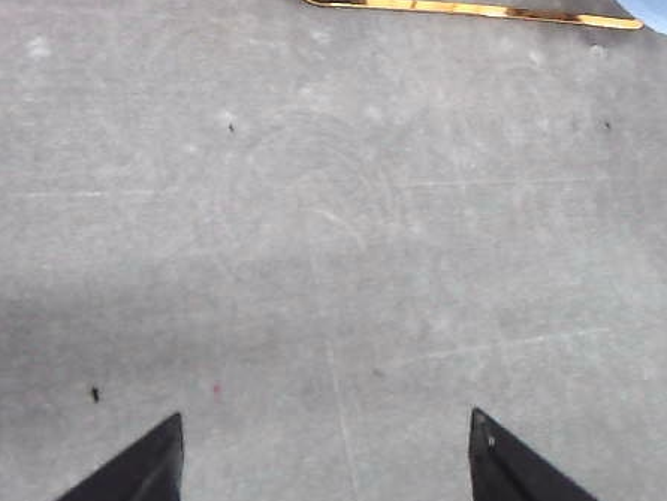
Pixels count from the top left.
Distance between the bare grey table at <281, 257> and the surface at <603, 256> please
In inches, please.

6.9 inches

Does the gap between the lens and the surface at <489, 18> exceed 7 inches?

Yep

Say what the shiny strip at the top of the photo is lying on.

On the scuffed flat surface

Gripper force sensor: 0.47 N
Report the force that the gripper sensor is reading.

The gripper force sensor reads 0.47 N.

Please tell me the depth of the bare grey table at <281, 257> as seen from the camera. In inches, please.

11.3 inches

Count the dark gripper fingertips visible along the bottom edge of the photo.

Two fingertips

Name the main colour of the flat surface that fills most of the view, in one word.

Grey

